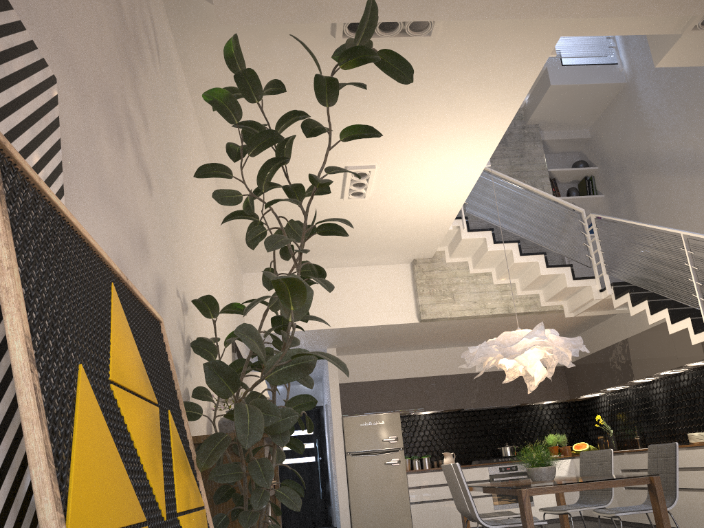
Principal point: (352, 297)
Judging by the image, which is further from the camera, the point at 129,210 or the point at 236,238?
the point at 236,238

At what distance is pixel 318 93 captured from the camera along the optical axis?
8.42 feet

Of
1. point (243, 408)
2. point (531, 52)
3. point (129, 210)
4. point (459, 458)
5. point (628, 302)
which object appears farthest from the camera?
point (459, 458)

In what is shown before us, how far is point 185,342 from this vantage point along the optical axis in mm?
3466

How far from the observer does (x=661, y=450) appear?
4.80 metres

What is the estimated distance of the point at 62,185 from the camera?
158 cm

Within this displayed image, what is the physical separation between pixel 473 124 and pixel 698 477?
418 cm

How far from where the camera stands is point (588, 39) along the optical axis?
8.03m

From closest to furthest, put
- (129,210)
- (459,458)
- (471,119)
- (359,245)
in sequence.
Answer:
1. (129,210)
2. (471,119)
3. (359,245)
4. (459,458)

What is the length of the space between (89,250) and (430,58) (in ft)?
10.2

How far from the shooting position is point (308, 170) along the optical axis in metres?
5.46

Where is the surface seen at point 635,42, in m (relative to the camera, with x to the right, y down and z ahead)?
(3.58, -3.22, 7.69)

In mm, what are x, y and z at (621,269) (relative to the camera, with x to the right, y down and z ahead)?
(2923, -308, 6610)

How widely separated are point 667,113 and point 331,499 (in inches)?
328

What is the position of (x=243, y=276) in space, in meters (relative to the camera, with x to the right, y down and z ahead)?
(-1.42, -0.28, 7.94)

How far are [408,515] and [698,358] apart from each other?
4.22 meters

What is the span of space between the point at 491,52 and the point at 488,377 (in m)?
6.11

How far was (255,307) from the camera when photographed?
25.7 feet

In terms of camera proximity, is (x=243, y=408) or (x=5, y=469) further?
(x=243, y=408)

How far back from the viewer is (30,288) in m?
1.15

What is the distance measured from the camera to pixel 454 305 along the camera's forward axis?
7.85 metres

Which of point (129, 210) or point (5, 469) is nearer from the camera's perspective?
point (5, 469)

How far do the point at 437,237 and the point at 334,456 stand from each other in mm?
3604
